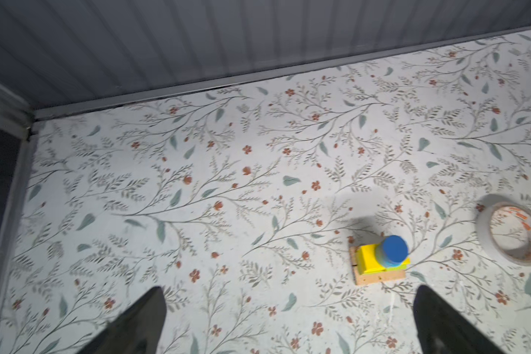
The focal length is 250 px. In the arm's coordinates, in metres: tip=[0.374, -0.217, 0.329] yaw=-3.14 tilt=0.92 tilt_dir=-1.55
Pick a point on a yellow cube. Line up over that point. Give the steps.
Yellow cube: pixel (368, 266)
Spot straight below the gripper: (290, 293)
Offset right in the image ≈ 0.105 m
Offset up in the image ≈ 0.030 m
Image right, in the arm's axes = (cos(yaw), sin(yaw)) = (cos(-3.14), sin(-3.14)) = (-1.000, -0.002)
Image up, in the arm's axes = (-sin(yaw), cos(yaw)) = (0.002, -1.000)
Move = offset right × image right + offset up × image up = 0.105 × (-1.000, -0.002) + 0.030 × (0.002, -1.000) = (-0.105, -0.030) m
New position = tip + move = (0.374, -0.217) + (-0.105, -0.030) = (0.269, -0.247) m
Length of the move = √((-0.105)² + (-0.030)²) = 0.109 m
Already lined up (within 0.02 m)? 0.109 ≥ 0.02, so no
